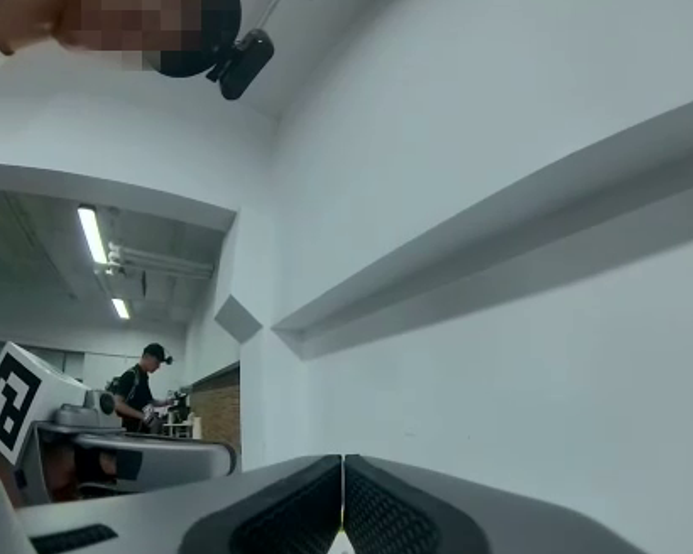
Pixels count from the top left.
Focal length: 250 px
(1) What's the z-distance of the point at (357, 233) from the camera?
(a) 150 mm
(b) 326 mm
(c) 1546 mm
(d) 710 mm
Solution: (d)
(2) Quick one: the point at (136, 350) nearer the lens than the point at (183, 217)?
(a) No
(b) Yes
Solution: (a)
(3) Pick the farther one: the point at (436, 304) or the point at (303, 174).
(a) the point at (303, 174)
(b) the point at (436, 304)
Solution: (a)
(4) What's the straight distance from the point at (436, 304) over to the point at (136, 350)?
(a) 3409 mm
(b) 6830 mm
Solution: (b)
(5) the point at (345, 238) or the point at (166, 259) nearer to camera
(a) the point at (345, 238)
(b) the point at (166, 259)
Solution: (a)
(6) distance the point at (345, 238) and the point at (183, 217)
(a) 611 mm
(b) 1110 mm
Solution: (b)
